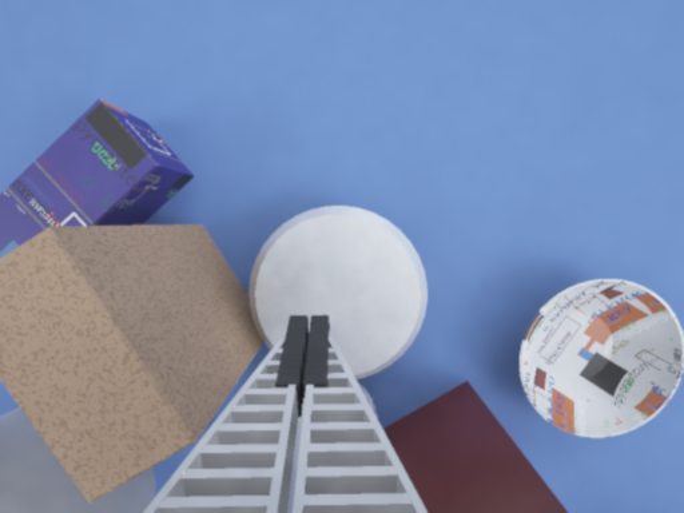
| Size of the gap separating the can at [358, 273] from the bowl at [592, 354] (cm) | 5.3 |
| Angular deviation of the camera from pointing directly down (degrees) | 6 |
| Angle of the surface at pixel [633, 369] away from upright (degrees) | 50 |
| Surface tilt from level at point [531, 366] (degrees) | 43 |
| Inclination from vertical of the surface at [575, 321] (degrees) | 90 |
